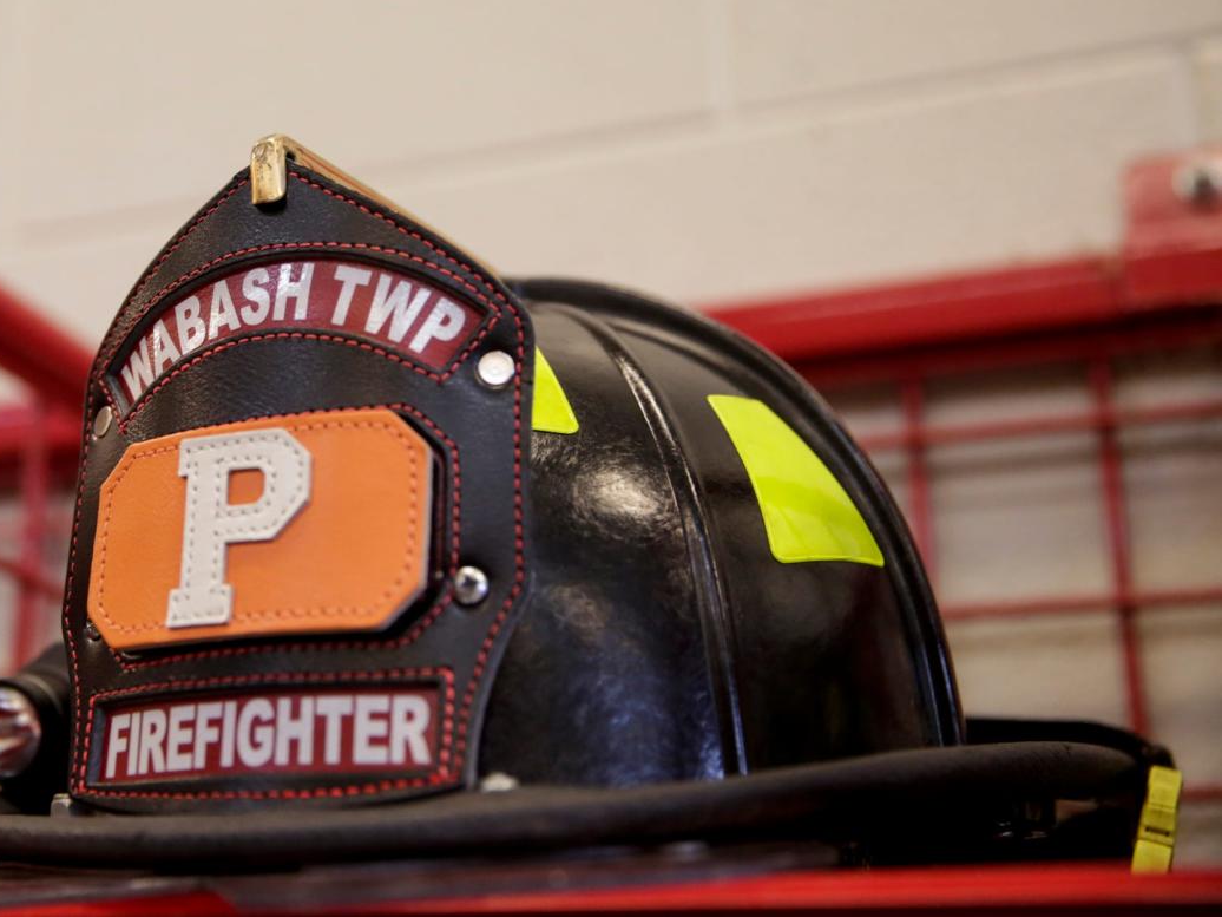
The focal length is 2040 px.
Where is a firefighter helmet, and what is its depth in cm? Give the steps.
Position in the image: (487, 577)
Opposite edges: (83, 480), (1155, 753)
Apparent size = √((1155 - 83)² + (753 - 480)²) = 1106 px
True size ≈ 26.4 cm
Depth = focal length · true size / apparent size = 2040 · 26.4 / 1106 = 48.7 cm
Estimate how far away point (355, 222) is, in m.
0.501
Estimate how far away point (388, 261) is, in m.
0.496
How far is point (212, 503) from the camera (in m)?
0.487
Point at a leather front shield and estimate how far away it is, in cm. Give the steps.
Position in the image: (296, 510)
Opposite edges: (235, 809), (357, 194)
Apparent size = √((357 - 235)² + (809 - 194)²) = 627 px
True size ≈ 14.9 cm
Depth = focal length · true size / apparent size = 2040 · 14.9 / 627 = 48.5 cm
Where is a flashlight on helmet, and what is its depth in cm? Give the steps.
Position in the image: (19, 728)
Opposite edges: (6, 793), (51, 646)
Apparent size = √((51 - 6)² + (793 - 646)²) = 154 px
True size ≈ 4.0 cm
Depth = focal length · true size / apparent size = 2040 · 4.0 / 154 = 53.0 cm
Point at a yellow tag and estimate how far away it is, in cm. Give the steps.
Position in the image: (794, 490)
Opposite edges: (721, 394), (876, 565)
Apparent size = √((876 - 721)² + (565 - 394)²) = 231 px
True size ≈ 6.1 cm
Depth = focal length · true size / apparent size = 2040 · 6.1 / 231 = 53.9 cm
